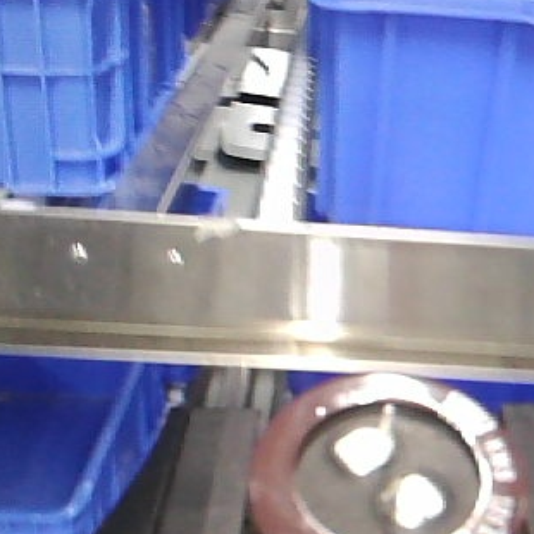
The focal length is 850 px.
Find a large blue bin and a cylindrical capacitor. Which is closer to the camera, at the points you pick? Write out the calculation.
Large blue bin: at (4, 45), depth ≈ 52.3 cm
Cylindrical capacitor: at (390, 502), depth ≈ 9.3 cm
Depths: 9.3 < 52.3
Answer: cylindrical capacitor
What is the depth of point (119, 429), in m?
0.91
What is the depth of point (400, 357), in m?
0.56
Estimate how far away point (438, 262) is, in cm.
53.5
